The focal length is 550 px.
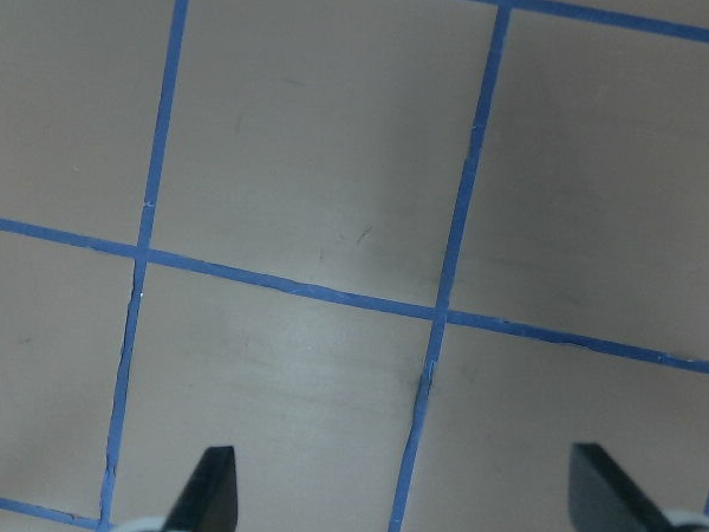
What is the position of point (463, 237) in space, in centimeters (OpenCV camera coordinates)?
(8.4, -2.2, 41.9)

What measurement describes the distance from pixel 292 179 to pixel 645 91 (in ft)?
0.889

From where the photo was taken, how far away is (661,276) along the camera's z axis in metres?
0.413

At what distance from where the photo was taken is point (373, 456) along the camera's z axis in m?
0.445

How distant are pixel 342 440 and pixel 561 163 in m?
0.276

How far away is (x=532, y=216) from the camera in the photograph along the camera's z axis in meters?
0.414

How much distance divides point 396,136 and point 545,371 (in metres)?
0.216

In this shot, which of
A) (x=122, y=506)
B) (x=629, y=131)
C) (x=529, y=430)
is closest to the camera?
(x=629, y=131)

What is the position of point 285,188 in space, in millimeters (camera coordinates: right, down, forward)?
(-54, -60, 424)

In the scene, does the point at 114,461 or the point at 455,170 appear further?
the point at 114,461

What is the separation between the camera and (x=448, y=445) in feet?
1.442

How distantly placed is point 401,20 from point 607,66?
0.156 m

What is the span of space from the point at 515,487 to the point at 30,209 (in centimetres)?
45.0

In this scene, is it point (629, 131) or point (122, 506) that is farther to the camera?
point (122, 506)

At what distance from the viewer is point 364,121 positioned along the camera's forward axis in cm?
41.4

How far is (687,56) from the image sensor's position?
394 millimetres

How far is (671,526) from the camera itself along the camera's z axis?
11.0cm

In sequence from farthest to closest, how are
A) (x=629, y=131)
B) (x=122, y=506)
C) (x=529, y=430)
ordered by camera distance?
(x=122, y=506), (x=529, y=430), (x=629, y=131)

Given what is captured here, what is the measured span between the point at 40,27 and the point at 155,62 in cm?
9.5

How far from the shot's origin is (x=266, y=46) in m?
0.413

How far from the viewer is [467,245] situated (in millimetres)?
420

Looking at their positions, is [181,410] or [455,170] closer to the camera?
[455,170]

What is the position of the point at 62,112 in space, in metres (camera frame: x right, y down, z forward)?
(-0.230, -0.121, 0.429)
